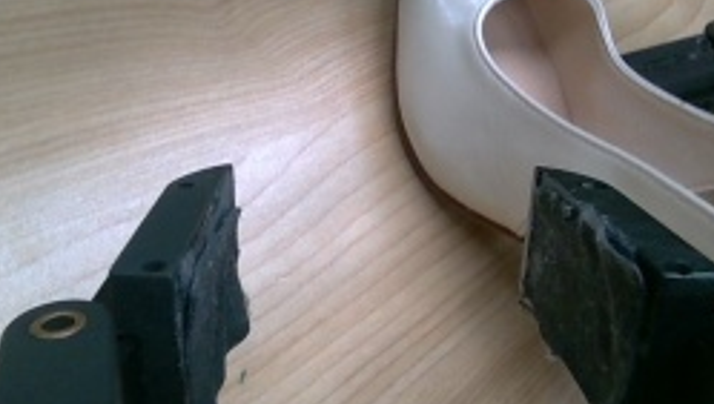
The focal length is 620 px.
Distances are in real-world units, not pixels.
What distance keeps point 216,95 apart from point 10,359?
0.12m

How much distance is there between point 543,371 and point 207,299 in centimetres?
14.6

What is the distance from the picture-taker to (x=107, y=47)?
6.59 inches

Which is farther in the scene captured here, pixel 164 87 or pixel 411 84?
pixel 411 84

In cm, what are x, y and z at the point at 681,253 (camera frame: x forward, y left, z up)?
(7.7, -3.9, -0.6)

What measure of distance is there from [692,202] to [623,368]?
0.08 meters

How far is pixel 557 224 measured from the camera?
9.7cm

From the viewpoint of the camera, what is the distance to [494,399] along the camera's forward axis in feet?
0.61

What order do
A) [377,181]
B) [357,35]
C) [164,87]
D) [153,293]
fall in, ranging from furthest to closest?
1. [357,35]
2. [377,181]
3. [164,87]
4. [153,293]

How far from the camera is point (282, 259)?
17.0 centimetres

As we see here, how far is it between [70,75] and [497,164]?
11.9cm

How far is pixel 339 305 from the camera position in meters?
0.17

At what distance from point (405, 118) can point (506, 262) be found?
0.06m

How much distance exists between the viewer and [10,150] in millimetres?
144

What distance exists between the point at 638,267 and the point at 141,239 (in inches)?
2.45

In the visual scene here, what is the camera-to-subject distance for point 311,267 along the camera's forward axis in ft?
0.57

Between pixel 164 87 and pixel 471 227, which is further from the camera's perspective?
pixel 471 227

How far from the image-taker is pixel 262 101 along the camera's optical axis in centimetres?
18.6

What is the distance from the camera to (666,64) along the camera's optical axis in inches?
8.63

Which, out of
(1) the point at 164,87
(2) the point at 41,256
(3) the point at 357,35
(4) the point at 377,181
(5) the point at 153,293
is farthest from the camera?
(3) the point at 357,35

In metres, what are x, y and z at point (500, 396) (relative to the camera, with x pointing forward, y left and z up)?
(0.189, -0.043, -0.059)

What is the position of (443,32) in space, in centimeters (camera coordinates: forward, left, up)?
(19.3, -2.6, 5.2)

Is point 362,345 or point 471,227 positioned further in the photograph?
point 471,227
